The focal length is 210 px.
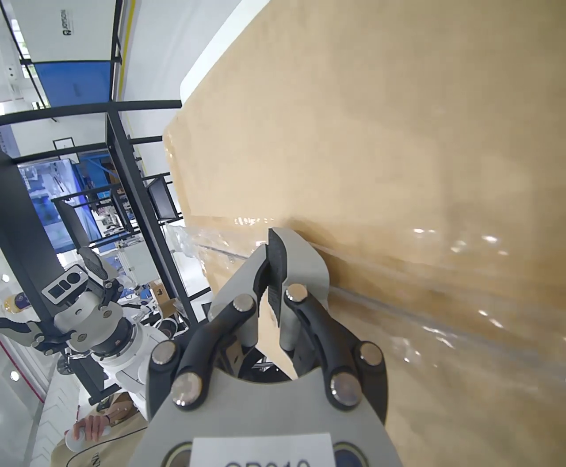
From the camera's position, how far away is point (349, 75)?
69 millimetres

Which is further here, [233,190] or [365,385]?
[233,190]

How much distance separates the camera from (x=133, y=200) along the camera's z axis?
814 millimetres

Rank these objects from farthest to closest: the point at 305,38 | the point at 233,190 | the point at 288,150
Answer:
1. the point at 233,190
2. the point at 288,150
3. the point at 305,38

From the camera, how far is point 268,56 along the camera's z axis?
0.295 feet

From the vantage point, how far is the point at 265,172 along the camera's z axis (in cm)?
12.1

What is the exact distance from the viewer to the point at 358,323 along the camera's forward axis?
10.7 cm

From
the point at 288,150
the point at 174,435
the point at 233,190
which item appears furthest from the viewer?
the point at 233,190

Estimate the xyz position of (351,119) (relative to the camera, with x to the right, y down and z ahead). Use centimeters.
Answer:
(2.7, -4.1, 7.4)

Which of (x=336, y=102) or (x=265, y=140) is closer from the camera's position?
(x=336, y=102)

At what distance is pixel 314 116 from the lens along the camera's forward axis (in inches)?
3.35

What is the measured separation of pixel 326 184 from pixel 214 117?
9.3cm

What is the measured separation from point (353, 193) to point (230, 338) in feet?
0.233

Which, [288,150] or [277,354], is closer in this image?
[288,150]

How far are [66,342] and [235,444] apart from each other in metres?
0.332

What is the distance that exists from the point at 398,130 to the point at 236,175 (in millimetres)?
102

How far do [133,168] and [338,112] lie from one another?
681 mm

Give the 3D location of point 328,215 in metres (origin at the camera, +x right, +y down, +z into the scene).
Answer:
(0.024, -0.008, 0.099)

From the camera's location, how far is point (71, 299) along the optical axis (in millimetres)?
314

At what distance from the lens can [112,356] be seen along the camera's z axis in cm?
31.8

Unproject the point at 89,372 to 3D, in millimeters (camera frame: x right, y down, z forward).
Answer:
(-517, 380, 563)

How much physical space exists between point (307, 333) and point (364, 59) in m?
0.093

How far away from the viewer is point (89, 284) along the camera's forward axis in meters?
0.282
